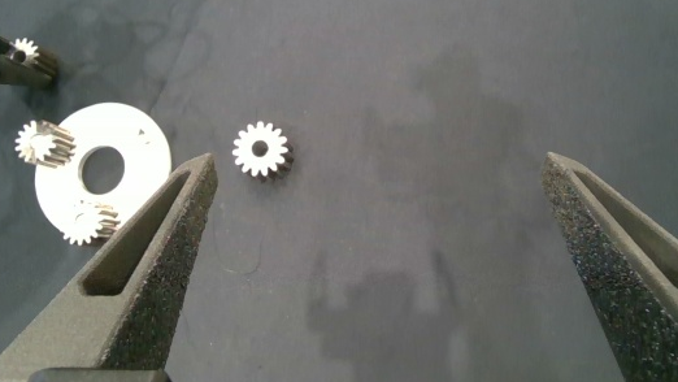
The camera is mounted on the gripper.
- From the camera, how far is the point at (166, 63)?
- I'd estimate 43.4 cm.
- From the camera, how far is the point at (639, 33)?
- I'd estimate 39.4 cm.
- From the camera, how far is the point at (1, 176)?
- I'd estimate 43.1 cm.
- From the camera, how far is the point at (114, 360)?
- I'd estimate 7.0 cm.
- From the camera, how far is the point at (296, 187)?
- I'd estimate 40.0 cm.
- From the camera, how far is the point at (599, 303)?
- I'd estimate 9.7 cm.
